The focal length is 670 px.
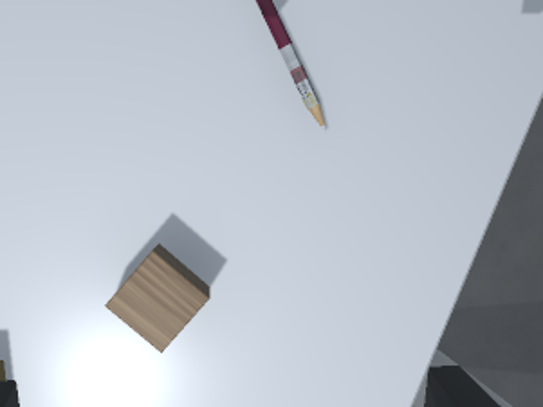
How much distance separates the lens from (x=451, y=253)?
37.2 cm

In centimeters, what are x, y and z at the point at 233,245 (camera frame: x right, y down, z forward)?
(-2.1, 2.3, 36.2)

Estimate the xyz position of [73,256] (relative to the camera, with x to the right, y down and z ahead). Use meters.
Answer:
(-0.108, 0.029, 0.355)

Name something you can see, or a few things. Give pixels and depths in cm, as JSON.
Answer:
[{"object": "block", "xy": [159, 298], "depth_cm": 32.2}, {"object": "pencil", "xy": [271, 15], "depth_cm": 35.2}]

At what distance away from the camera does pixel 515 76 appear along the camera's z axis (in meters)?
0.37

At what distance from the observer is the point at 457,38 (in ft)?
1.21

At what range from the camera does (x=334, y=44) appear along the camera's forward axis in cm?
36.3

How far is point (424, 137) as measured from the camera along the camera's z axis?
36.8 cm

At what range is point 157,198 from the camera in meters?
0.36

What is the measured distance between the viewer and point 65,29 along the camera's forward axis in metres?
0.35

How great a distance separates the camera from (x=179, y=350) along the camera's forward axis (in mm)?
361
